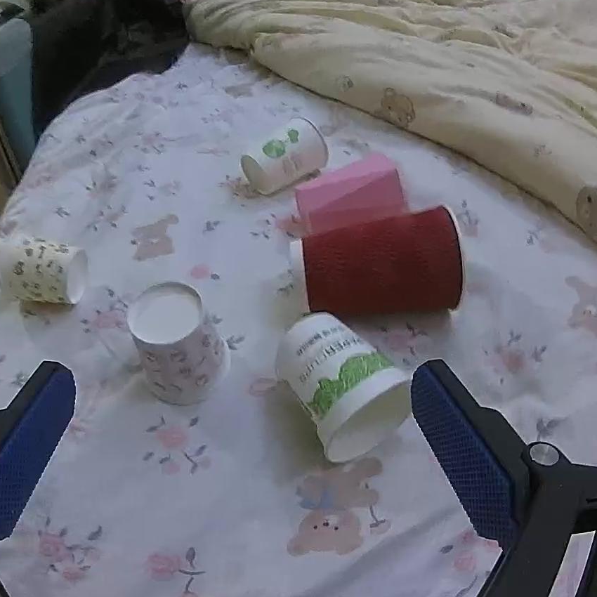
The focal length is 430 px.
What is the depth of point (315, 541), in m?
0.207
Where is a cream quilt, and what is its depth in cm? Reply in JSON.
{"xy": [541, 73], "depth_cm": 47.7}
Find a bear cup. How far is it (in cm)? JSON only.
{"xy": [43, 270], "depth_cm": 35.5}
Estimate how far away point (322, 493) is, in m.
0.233
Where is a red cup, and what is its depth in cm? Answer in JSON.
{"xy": [383, 263], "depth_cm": 29.9}
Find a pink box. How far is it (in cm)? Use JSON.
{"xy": [348, 196], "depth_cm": 39.1}
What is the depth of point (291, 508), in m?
0.228
